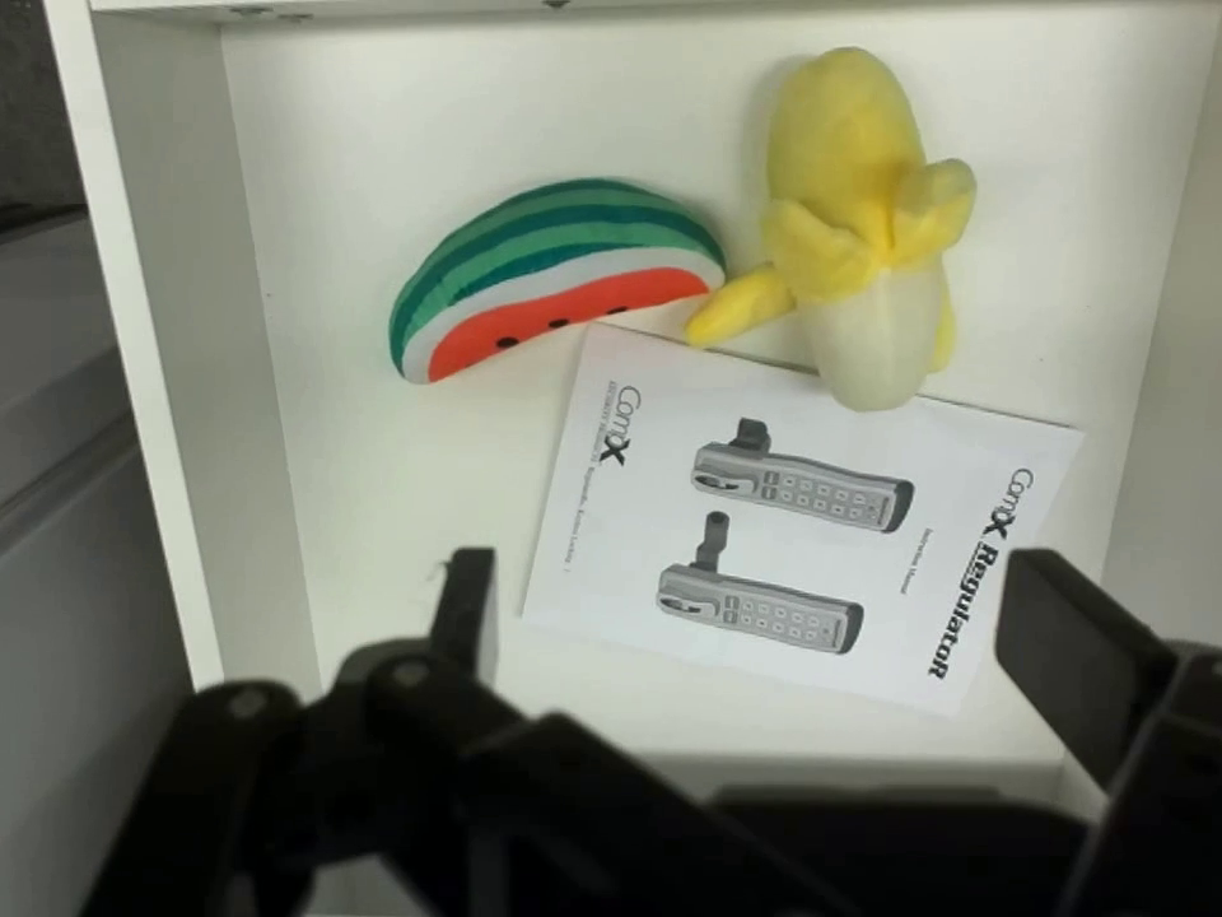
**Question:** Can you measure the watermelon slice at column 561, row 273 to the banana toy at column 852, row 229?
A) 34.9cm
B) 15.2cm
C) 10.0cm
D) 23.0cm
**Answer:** C) 10.0cm

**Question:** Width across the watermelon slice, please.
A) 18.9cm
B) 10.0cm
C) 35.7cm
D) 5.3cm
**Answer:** D) 5.3cm

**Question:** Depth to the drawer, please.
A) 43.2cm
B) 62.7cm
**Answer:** A) 43.2cm

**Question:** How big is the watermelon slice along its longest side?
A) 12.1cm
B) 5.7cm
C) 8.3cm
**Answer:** A) 12.1cm

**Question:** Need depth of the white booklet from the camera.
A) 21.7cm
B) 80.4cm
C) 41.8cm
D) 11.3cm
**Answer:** C) 41.8cm

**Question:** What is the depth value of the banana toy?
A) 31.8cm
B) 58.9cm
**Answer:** A) 31.8cm

